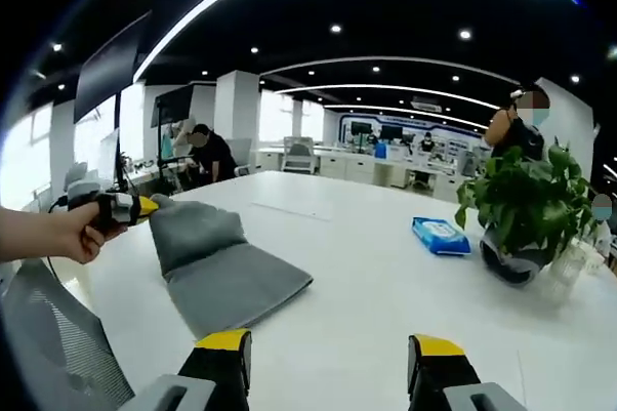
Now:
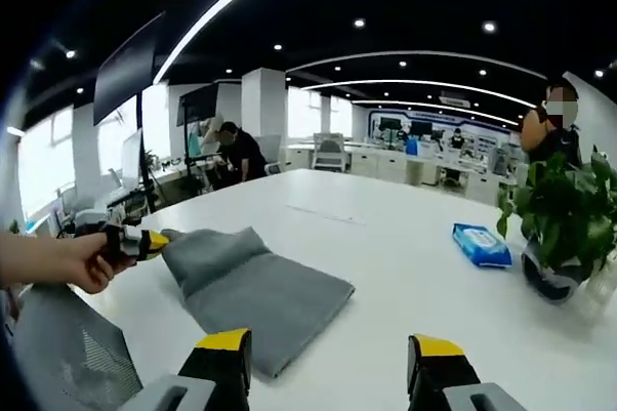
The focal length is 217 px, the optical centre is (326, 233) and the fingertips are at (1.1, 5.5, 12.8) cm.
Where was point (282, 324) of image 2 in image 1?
[246, 306]
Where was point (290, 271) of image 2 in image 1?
[262, 260]
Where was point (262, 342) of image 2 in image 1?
[229, 321]
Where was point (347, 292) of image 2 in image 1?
[305, 281]
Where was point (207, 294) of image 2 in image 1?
[186, 273]
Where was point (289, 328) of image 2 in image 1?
[249, 309]
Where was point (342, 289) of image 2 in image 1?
[300, 277]
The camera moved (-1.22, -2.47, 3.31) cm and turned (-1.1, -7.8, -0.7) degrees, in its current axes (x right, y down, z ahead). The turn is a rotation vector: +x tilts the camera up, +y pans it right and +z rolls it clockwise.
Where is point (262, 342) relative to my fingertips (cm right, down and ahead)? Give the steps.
Match in image 1: (229, 321)
Lens distortion: too large to triangulate
Depth by eye ~ 23.6 cm
Right of the camera ~ -7.8 cm
Down from the camera ~ 13.5 cm
Offset = (right, down, depth) - fingertips = (-7.8, 13.5, 23.6) - (1.1, 5.5, 12.8) = (-8.9, 8.0, 10.8) cm
Between the fingers? no
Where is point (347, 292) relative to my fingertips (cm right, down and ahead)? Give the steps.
Match in image 1: (305, 281)
Lens distortion: too large to triangulate
Depth by eye ~ 32.0 cm
Right of the camera ~ 3.3 cm
Down from the camera ~ 9.0 cm
Offset = (right, down, depth) - fingertips = (3.3, 9.0, 32.0) - (1.1, 5.5, 12.8) = (2.2, 3.5, 19.2) cm
Between the fingers? no
